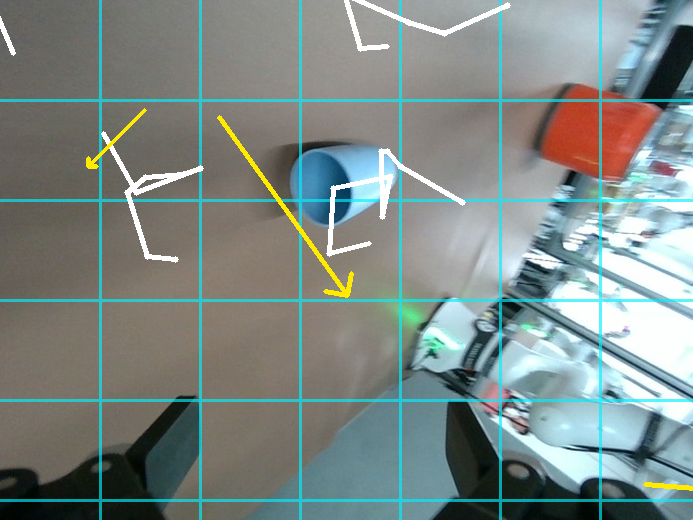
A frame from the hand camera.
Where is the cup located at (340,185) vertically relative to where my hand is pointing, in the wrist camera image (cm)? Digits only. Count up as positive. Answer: +12.1
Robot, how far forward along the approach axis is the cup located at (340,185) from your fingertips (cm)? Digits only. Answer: 29.7
